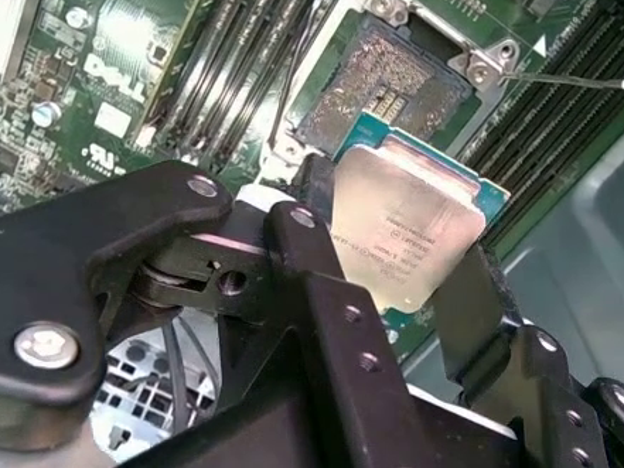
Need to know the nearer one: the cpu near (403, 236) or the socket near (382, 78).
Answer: The cpu
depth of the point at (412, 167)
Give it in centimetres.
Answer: 14 centimetres
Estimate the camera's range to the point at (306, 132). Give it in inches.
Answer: 9 inches
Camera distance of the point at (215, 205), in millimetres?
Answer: 104 millimetres
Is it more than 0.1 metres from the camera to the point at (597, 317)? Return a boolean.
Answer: True
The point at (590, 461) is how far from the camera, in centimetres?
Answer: 8 centimetres
